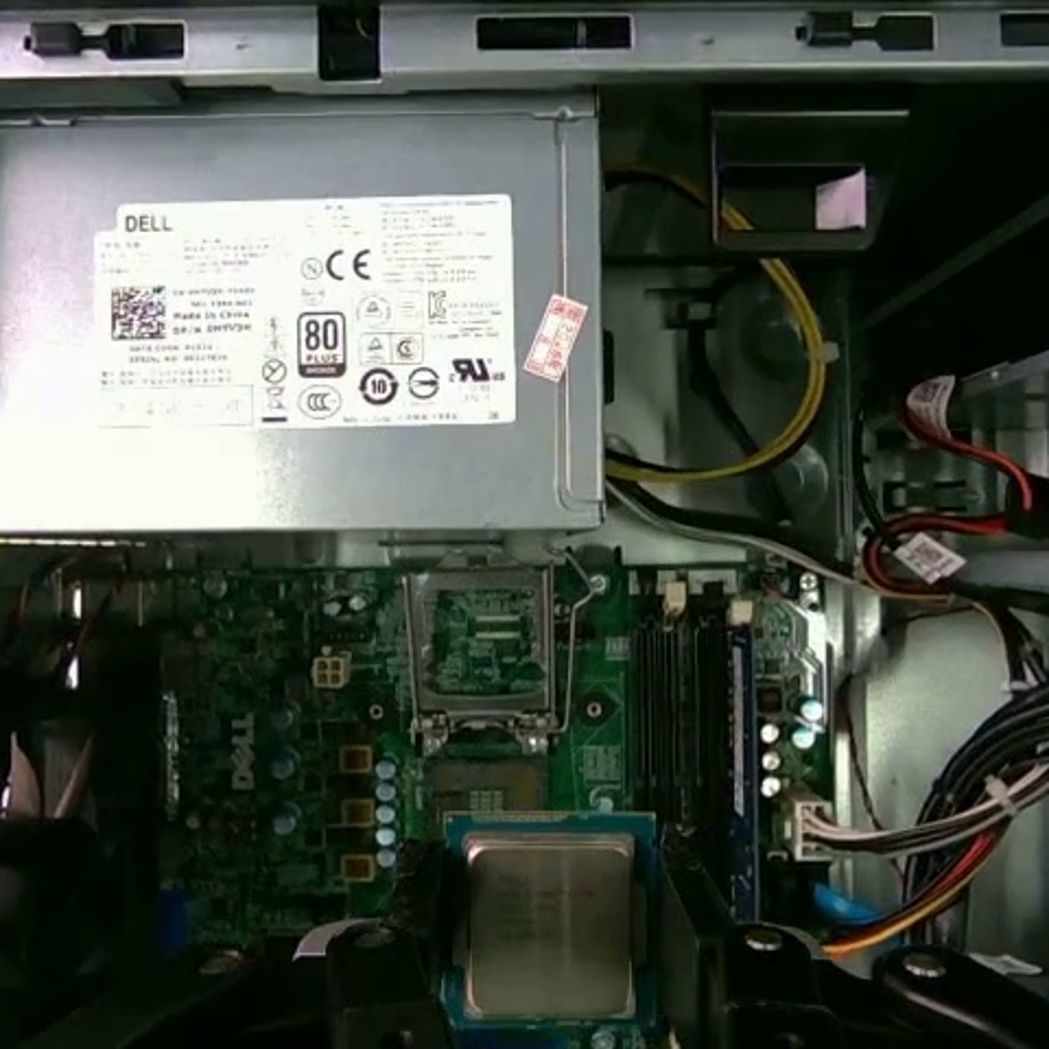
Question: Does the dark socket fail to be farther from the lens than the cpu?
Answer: No.

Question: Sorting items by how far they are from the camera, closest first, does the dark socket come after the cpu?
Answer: Yes.

